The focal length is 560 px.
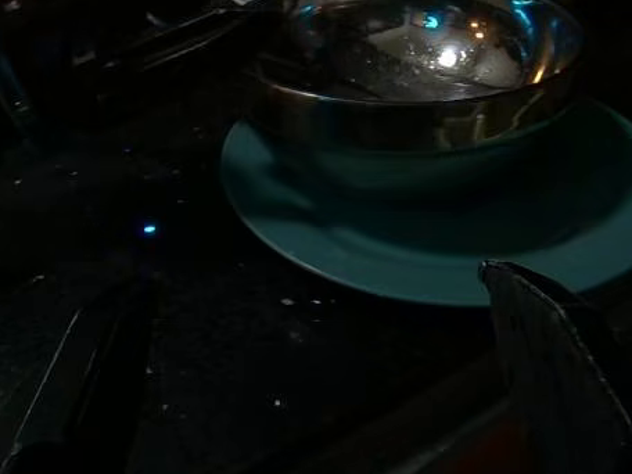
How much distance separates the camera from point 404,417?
8.26 inches

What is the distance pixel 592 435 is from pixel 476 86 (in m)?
0.235

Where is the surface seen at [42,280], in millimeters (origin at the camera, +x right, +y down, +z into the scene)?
(-131, 21, 261)

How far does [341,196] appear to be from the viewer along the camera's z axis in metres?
0.262

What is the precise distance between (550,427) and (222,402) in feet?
0.477

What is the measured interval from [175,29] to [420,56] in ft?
0.446

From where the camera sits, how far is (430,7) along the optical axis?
0.973 feet

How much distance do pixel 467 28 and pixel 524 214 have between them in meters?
0.105

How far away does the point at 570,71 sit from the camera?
0.226m

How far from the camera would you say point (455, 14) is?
29.3 centimetres

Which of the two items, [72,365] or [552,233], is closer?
[72,365]

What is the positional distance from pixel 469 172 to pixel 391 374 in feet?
0.290

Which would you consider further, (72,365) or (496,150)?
(496,150)

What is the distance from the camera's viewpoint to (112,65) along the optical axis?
0.211 m

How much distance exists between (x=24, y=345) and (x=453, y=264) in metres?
0.181

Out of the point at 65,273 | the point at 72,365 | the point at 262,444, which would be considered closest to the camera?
the point at 72,365

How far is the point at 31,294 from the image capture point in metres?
0.252

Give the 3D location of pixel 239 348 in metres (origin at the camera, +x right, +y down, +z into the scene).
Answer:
(-0.032, 0.045, 0.231)

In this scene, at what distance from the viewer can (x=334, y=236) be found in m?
0.249

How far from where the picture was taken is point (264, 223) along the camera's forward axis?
253mm

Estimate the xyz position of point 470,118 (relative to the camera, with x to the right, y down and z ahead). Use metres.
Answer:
(0.057, -0.044, 0.211)

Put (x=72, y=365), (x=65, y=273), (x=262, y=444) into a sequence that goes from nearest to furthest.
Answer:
(x=72, y=365)
(x=262, y=444)
(x=65, y=273)
